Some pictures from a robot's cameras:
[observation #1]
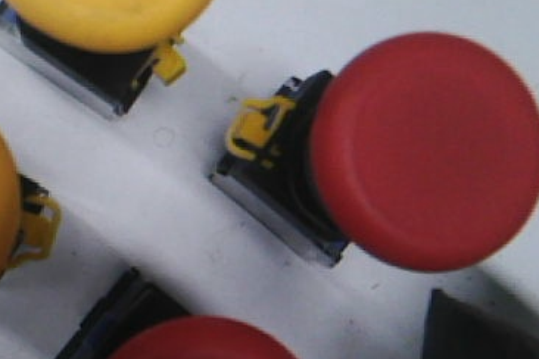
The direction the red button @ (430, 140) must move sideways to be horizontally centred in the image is left.
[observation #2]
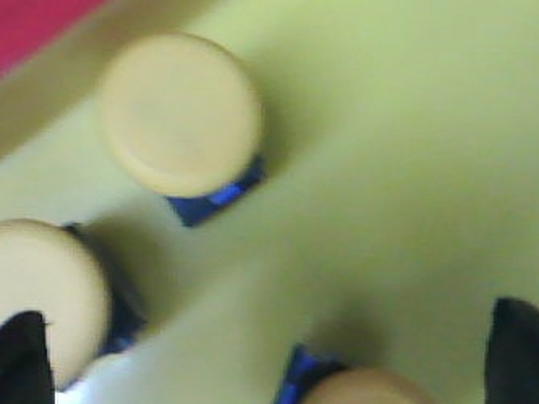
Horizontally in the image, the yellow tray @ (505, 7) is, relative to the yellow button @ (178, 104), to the right.
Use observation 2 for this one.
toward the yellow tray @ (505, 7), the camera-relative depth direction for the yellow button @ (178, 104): farther
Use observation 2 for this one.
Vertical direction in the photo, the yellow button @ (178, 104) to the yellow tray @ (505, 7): up.
